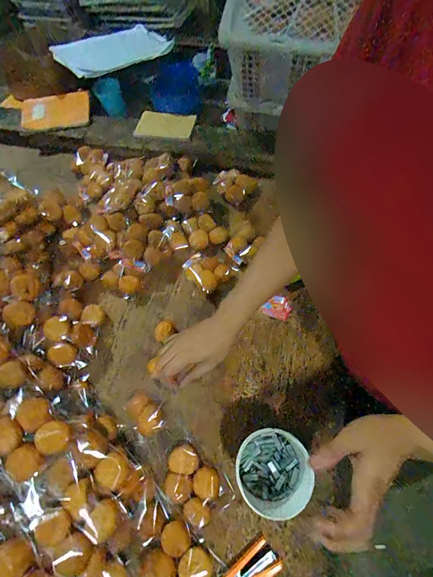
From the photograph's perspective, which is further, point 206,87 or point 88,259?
point 206,87

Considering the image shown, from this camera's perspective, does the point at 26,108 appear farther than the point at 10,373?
Yes

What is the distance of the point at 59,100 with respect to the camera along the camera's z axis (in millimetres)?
954

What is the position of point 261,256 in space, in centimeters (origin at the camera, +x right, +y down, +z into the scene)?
(10.7, -7.6, 69.6)

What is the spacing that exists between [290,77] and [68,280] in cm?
65.9

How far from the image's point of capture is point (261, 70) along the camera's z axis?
646 mm

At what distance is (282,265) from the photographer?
0.695 meters

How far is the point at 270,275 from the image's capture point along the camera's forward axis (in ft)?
2.266

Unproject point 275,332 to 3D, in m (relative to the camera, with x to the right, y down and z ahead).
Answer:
(0.128, 0.096, 0.637)

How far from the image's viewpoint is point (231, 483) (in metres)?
0.506

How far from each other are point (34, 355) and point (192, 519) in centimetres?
40.5

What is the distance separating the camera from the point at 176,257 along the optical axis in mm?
714

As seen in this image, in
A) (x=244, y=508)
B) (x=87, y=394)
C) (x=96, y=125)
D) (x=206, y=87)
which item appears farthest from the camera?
(x=206, y=87)

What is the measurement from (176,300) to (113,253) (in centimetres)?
18.3

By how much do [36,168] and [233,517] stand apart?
39.25 inches

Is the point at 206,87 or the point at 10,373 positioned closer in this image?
the point at 10,373

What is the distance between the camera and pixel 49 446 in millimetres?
446

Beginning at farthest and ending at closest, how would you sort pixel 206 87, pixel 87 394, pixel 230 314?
1. pixel 206 87
2. pixel 230 314
3. pixel 87 394

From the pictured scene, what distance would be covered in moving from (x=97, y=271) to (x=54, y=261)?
0.098 metres

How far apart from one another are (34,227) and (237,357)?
22.16 inches

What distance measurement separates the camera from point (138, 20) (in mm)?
643

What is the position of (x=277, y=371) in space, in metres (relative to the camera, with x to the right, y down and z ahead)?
(0.124, 0.169, 0.598)

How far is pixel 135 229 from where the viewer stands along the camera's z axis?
700 millimetres
